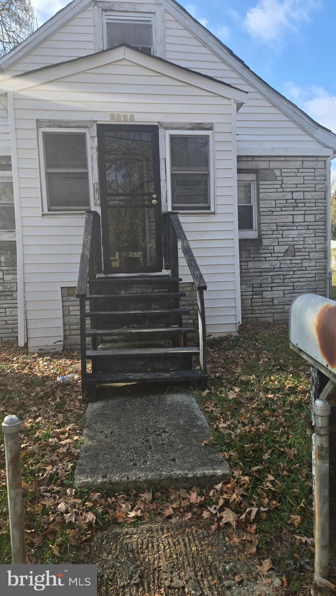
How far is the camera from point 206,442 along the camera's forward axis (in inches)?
120

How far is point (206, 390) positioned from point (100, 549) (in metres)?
2.12

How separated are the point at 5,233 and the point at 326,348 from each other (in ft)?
22.0

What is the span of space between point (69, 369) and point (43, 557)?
333cm

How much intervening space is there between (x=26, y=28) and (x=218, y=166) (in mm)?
8721

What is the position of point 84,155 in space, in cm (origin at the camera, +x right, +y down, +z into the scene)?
(-136, -233, 644)

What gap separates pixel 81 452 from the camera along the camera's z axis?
300cm

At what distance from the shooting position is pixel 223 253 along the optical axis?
6.78m

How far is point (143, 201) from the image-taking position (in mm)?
6484

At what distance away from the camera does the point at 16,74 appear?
22.9 ft

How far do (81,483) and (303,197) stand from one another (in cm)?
704

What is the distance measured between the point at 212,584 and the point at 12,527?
1.01 m

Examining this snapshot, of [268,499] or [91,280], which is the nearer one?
[268,499]

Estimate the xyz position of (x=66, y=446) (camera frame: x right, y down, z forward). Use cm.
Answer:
(-81, 118, 314)

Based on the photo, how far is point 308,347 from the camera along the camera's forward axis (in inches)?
62.9

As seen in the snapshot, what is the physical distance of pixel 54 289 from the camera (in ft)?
21.0

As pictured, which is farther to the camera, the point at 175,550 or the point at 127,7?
the point at 127,7

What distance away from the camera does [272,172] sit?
777cm

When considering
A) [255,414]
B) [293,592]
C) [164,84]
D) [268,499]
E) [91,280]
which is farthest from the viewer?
[164,84]

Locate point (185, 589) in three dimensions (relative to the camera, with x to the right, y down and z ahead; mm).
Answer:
(87, 1424, 1927)

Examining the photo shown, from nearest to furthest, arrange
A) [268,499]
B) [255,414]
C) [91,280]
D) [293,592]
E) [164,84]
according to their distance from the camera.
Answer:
[293,592] < [268,499] < [255,414] < [91,280] < [164,84]

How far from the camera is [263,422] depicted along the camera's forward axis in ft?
11.0

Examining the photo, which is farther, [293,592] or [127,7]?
[127,7]
